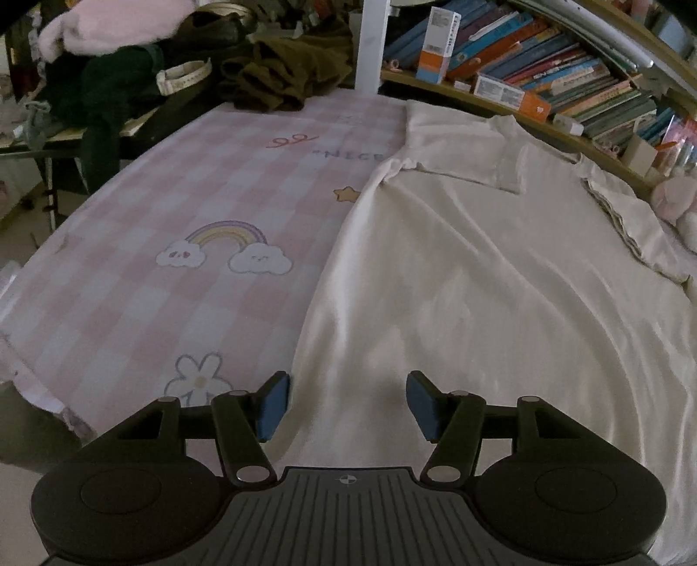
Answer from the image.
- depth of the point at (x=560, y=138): 44 centimeters
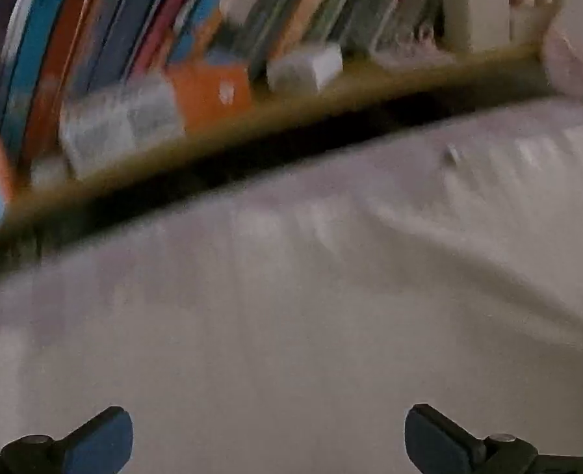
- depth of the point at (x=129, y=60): 36 centimeters
